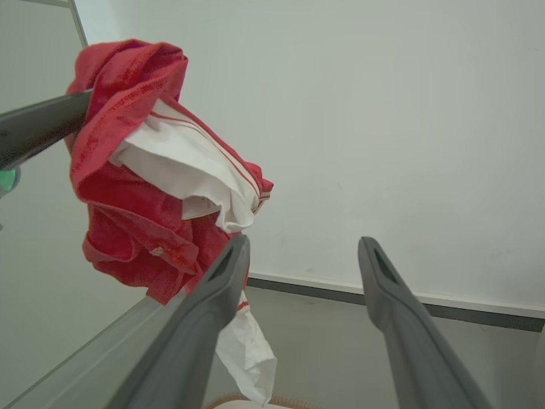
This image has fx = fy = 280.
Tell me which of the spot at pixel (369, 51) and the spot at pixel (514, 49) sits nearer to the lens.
the spot at pixel (514, 49)
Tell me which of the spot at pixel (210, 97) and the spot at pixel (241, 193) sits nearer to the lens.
the spot at pixel (241, 193)
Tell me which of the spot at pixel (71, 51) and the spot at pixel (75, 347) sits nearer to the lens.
the spot at pixel (71, 51)
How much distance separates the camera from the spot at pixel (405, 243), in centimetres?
65.1 centimeters
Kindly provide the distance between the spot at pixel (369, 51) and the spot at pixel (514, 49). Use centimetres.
25.1 centimeters
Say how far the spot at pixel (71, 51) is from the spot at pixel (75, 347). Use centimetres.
69.4 centimeters
